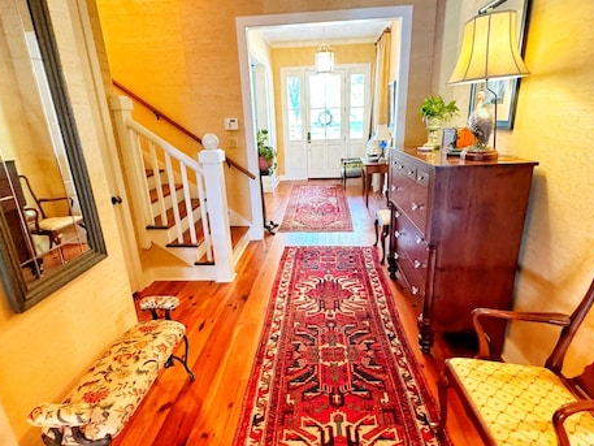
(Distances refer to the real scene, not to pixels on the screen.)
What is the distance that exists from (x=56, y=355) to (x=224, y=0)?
357 centimetres

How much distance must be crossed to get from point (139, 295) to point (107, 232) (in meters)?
1.51

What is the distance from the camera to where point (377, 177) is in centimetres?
621

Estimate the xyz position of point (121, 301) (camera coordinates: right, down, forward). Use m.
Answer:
(-0.94, 0.42, 1.73)

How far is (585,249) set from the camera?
136 cm

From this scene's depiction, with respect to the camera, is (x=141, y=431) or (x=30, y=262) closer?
(x=30, y=262)

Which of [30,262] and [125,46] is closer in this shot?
[30,262]

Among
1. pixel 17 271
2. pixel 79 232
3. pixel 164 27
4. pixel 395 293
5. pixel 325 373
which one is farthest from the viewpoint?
pixel 164 27

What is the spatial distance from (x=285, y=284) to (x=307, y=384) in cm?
121

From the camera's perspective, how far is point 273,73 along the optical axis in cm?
697

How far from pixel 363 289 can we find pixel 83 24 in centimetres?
306

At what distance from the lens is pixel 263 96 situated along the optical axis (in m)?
6.51

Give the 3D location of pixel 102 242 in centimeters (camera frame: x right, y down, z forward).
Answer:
(-95, 10, 159)

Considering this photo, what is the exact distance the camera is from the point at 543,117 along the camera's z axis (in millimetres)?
1612

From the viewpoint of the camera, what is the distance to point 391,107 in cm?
479

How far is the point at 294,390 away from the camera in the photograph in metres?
1.80

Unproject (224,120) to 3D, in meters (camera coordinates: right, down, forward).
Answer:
(-0.84, -1.19, 3.78)

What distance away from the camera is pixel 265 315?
2530 millimetres

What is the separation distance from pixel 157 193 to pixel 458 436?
289cm

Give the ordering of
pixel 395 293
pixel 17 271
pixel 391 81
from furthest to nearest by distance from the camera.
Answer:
1. pixel 391 81
2. pixel 395 293
3. pixel 17 271

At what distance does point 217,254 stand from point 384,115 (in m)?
4.34

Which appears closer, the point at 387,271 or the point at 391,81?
the point at 387,271

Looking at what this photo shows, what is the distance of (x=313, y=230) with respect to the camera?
4.36m
